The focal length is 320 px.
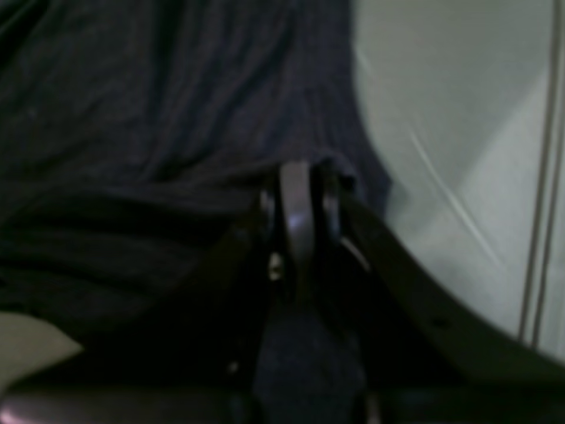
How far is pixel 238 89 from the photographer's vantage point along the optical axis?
19.5cm

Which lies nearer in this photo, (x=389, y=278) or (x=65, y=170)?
(x=389, y=278)

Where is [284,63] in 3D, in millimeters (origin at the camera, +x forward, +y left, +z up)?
(196, -2, 89)

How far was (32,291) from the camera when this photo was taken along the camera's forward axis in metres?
0.19

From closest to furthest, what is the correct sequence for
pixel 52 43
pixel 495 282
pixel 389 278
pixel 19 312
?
pixel 389 278 < pixel 495 282 < pixel 19 312 < pixel 52 43

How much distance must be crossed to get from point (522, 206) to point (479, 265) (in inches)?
1.53

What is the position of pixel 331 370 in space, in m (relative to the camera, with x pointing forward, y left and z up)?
(0.162, -0.025, -0.081)

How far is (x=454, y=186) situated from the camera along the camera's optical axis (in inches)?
6.53

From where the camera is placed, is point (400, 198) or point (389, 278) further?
point (400, 198)

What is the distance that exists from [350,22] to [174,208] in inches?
5.89

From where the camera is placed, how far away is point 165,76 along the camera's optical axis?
20.1 cm

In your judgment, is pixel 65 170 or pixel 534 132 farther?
pixel 65 170

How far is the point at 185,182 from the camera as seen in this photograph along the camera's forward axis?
0.604 ft

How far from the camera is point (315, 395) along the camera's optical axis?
6.43 inches

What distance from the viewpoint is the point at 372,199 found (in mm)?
173

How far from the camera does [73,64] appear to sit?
0.713 feet

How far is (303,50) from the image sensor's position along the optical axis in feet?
0.64

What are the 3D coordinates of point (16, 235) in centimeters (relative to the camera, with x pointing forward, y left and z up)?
(19.7, 15.1, -1.3)

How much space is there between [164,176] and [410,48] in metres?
0.16

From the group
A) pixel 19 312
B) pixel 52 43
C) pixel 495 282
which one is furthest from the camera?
pixel 52 43

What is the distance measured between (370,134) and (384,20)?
0.07 meters

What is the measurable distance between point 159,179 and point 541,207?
0.21 meters

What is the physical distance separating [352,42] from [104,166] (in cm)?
16.2
